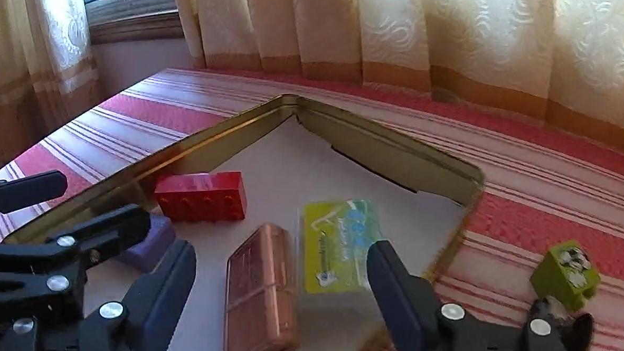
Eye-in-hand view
Prompt: Report the point-to-point distance between the yellow-green card located at x=337, y=247 and the red brick located at x=202, y=197. No need to be exact.
Response: 4 inches.

Prompt: Depth to the red brick, please. No need to be exact.
Response: 9 inches.

Prompt: is the red brick thinner than 3 inches across
Reply YES or NO.
Response: YES.

Prompt: Can you tell how far the copper case is from the camera? No need to be exact.
Response: 6 inches.

Prompt: At what distance from the camera does the gold-rimmed tray appear? No need to be exact.
Response: 9 inches.

